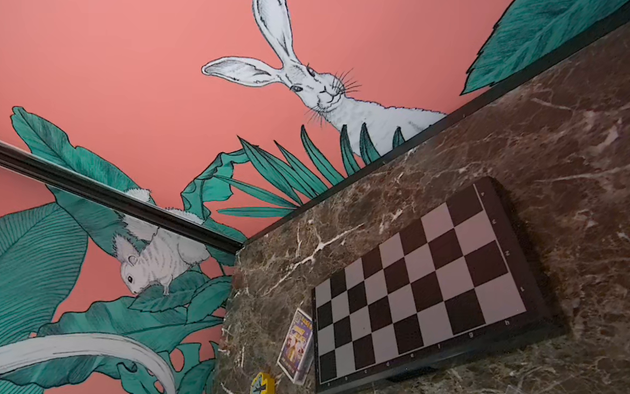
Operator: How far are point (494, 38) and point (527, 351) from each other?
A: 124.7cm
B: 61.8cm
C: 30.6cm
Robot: C
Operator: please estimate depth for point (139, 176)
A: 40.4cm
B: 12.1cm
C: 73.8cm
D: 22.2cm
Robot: C
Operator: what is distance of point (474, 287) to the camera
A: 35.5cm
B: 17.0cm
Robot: A
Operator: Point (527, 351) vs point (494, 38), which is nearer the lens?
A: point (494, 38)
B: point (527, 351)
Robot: B
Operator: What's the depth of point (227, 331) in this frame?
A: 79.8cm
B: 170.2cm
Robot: A
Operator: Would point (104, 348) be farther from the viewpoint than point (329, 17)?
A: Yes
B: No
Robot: A
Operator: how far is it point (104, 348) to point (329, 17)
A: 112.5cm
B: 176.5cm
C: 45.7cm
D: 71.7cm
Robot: D
